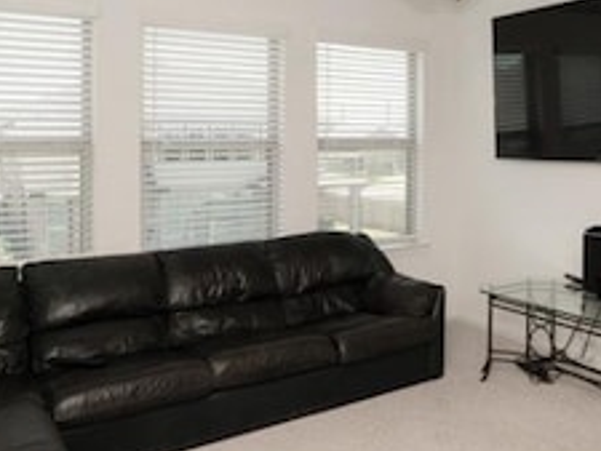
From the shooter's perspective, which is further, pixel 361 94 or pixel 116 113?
pixel 361 94

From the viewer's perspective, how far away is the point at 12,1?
3823mm

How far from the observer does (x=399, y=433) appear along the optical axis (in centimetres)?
343

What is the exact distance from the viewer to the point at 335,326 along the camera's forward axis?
3.96m

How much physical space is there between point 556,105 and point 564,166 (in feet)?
1.40

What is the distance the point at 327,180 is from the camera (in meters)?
4.95

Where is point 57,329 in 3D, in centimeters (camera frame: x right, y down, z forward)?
(-117, 50, 359)

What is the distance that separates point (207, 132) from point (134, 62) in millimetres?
602

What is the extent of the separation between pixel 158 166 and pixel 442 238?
2.30m

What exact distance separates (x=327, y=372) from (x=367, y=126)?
6.72 ft

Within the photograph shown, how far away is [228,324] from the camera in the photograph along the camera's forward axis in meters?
3.97

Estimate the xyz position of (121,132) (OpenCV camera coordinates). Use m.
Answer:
(-1.01, -0.55, 4.18)

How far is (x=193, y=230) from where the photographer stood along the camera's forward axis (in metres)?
4.51

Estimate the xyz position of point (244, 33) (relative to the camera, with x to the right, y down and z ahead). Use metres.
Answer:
(-0.34, -1.24, 4.51)

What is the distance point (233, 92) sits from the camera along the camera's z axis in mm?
4554

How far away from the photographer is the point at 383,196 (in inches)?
206

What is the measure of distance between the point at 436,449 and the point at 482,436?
0.92 ft

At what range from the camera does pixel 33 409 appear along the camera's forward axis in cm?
277

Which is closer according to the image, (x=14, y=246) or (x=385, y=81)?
(x=14, y=246)

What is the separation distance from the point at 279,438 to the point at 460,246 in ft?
8.62
